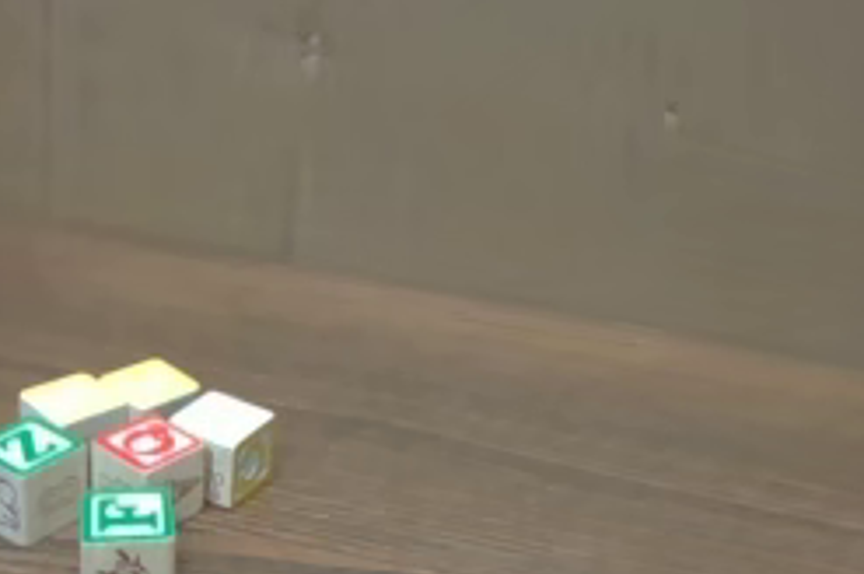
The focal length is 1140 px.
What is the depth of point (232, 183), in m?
0.65
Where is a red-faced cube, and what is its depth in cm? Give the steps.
Pixel: (148, 453)
Edges: (96, 441), (204, 481)
Size in pixels = sqrt((204 - 96)**2 + (481 - 441)**2) = 115 px
Actual size ~ 4.2 cm
Depth = focal length * actual size / size in pixels = 1140 * 4.2 / 115 = 41.6 cm
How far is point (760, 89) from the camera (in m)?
0.57
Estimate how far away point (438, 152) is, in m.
0.62
